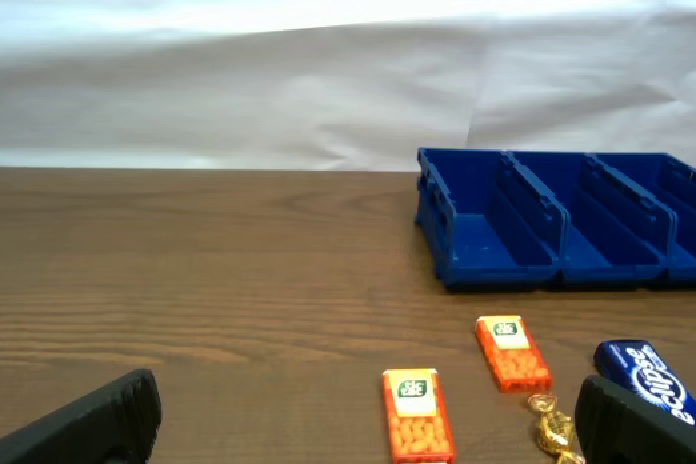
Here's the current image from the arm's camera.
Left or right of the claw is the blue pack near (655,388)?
Right
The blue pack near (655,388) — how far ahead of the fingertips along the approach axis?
Approximately 14.8 centimetres
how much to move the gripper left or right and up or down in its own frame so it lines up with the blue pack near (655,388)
Right by 18.4 centimetres and down by 13.6 centimetres
